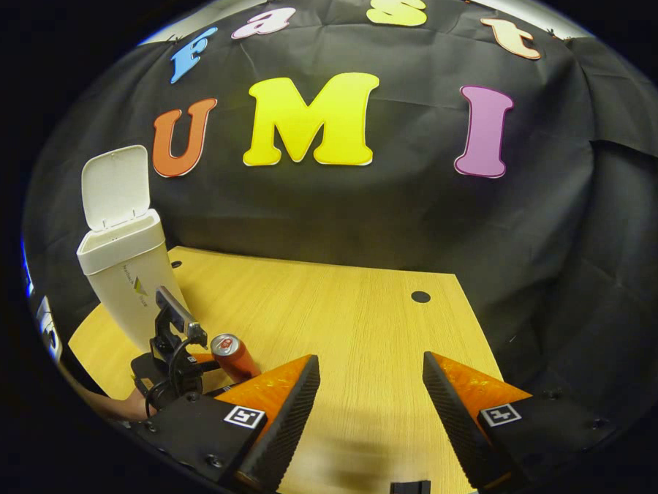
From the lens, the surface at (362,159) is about 53 centimeters away.
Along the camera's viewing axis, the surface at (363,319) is 52 centimeters out.
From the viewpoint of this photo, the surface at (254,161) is 58 centimeters away.
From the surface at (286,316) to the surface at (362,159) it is 46 centimeters.
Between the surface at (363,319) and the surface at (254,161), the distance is 54 centimeters.
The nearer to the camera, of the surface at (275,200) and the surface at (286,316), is the surface at (286,316).
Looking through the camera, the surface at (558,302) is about 48 centimeters away.
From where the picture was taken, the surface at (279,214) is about 66 centimeters away.
